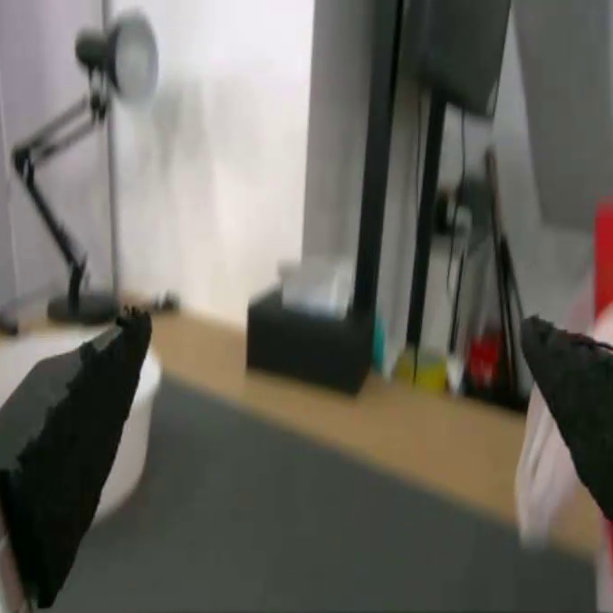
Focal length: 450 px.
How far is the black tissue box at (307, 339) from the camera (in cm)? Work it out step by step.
Physical size ≈ 21.4 cm
Opposite edges: (248, 324), (371, 356)
Size in pixels = √((371 − 248)² + (356 − 324)²) = 127 px
Distance = focal length × physical size ÷ size in pixels = 450 × 21.4 ÷ 127 = 75.8 cm
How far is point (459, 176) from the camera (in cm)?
242.7
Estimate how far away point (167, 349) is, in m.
0.85
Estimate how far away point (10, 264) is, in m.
1.30
